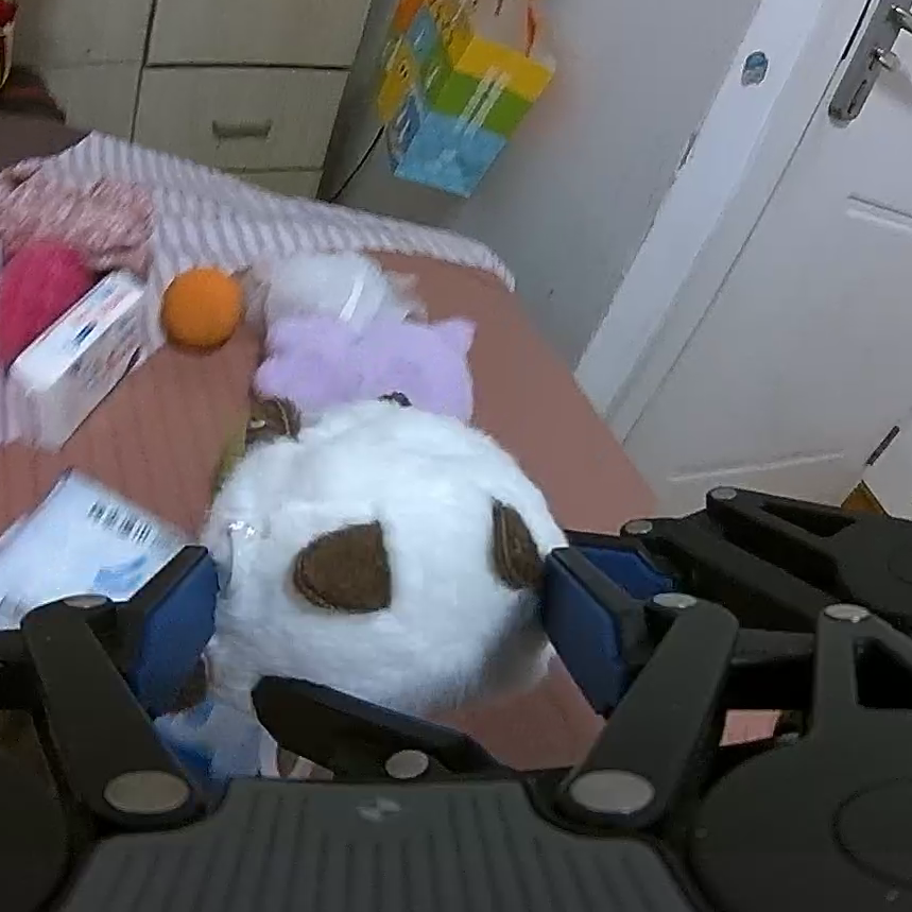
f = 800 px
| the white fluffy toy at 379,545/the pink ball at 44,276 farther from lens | pink ball |
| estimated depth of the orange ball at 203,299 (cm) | 38.3 |
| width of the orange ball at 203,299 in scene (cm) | 4.1 |
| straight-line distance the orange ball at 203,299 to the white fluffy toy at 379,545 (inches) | 10.6 |
